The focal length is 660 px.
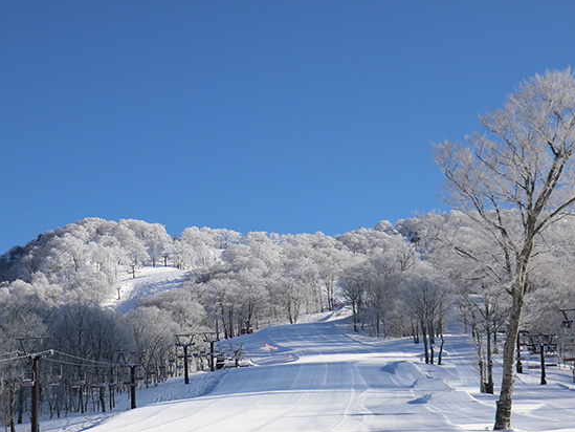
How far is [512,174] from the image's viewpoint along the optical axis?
1847 cm

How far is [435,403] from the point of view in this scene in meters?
30.3

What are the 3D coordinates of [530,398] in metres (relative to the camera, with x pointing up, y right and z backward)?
(-9.45, 12.39, -34.25)

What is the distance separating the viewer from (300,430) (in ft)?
72.6

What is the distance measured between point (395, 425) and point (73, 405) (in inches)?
2538

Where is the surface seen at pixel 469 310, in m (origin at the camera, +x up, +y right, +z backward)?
(-6.34, 11.89, -44.05)

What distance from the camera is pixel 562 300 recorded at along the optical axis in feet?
238

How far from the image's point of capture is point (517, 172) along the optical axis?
18407 millimetres

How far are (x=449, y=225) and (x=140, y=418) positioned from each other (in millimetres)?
19457

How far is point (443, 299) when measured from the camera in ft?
262

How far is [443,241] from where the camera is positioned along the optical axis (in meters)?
19.5

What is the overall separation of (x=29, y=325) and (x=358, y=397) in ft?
130

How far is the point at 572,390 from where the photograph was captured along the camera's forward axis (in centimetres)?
4006

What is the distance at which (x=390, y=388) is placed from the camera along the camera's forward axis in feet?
146

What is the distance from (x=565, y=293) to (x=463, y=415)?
52.4 m

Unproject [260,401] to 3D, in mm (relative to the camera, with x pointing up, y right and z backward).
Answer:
(-11226, -1707, -39188)
